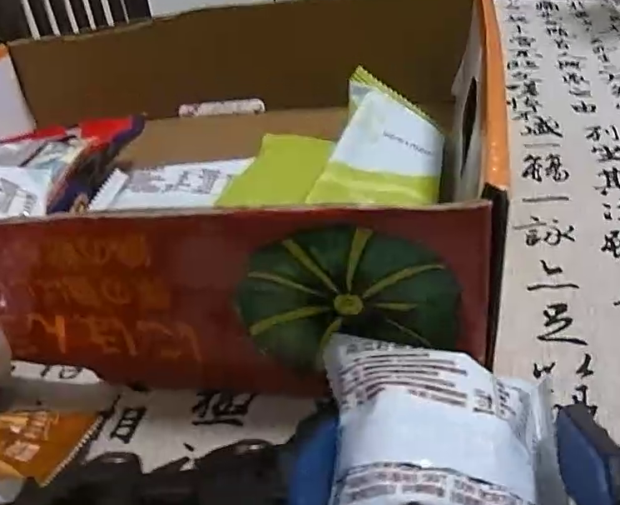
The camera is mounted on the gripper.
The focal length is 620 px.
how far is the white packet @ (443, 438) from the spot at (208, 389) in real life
0.102 m.

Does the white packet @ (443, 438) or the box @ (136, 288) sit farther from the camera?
The box.

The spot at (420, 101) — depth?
0.351 m.

